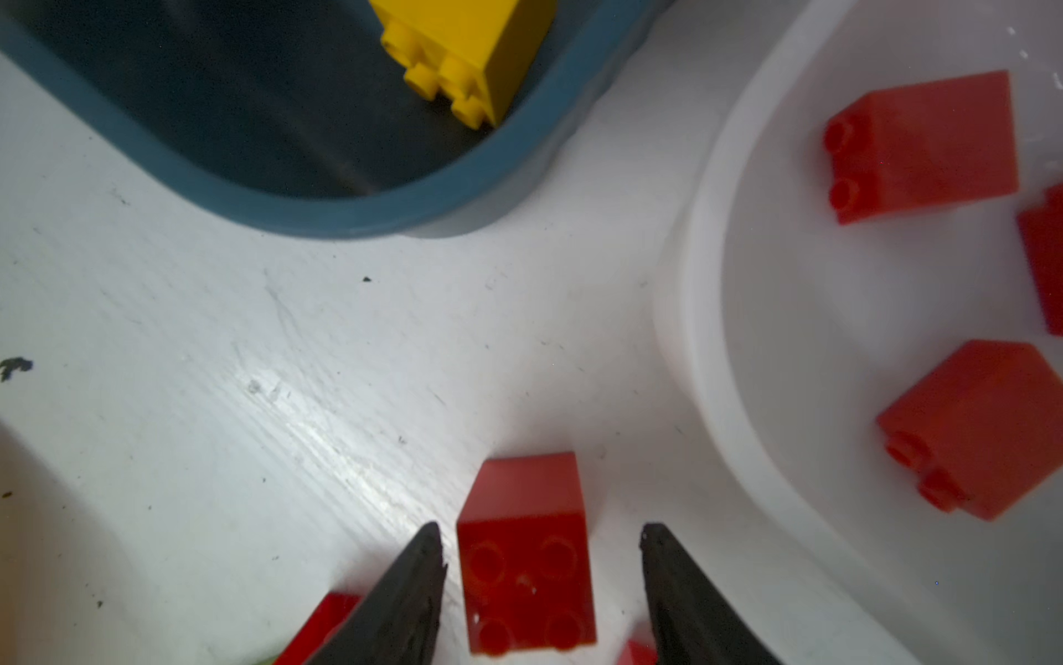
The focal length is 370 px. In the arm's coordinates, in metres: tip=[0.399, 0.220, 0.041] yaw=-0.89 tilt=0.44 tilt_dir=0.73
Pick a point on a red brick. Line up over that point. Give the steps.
Red brick: pixel (526, 576)
Spot straight below the gripper: (534, 543)
Offset right in the picture ≈ -0.001 m
Offset up in the picture ≈ -0.003 m
Picture right, in the arm's axes = (cos(yaw), sin(yaw)) = (cos(-0.89), sin(-0.89)) = (0.629, -0.777)
Picture up, in the arm's axes = (-sin(yaw), cos(yaw)) = (0.777, 0.629)
Move = offset right * picture right + offset up * picture up = -0.001 * (0.629, -0.777) + (-0.003) * (0.777, 0.629) = (-0.003, -0.001) m
Target = tip + move = (0.399, 0.220) + (-0.003, -0.001) = (0.396, 0.219) m
Length of the move = sqrt((-0.003)^2 + (-0.001)^2) = 0.003 m
Lined up to begin with (within 0.02 m)? 0.003 < 0.02, so yes
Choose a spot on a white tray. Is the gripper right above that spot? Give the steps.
White tray: pixel (698, 345)
Spot straight below the gripper: (534, 543)
Offset right in the picture ≈ 0.029 m
Offset up in the picture ≈ 0.050 m
Picture right, in the arm's axes = (cos(yaw), sin(yaw)) = (cos(-0.89), sin(-0.89)) = (0.629, -0.777)
Picture up, in the arm's axes = (-sin(yaw), cos(yaw)) = (0.777, 0.629)
Move = offset right * picture right + offset up * picture up = 0.029 * (0.629, -0.777) + 0.050 * (0.777, 0.629) = (0.057, 0.009) m
Target = tip + move = (0.399, 0.220) + (0.057, 0.009) = (0.456, 0.229) m
Length of the move = sqrt(0.057^2 + 0.009^2) = 0.058 m
Lined up (within 0.02 m)? 0.058 >= 0.02, so no
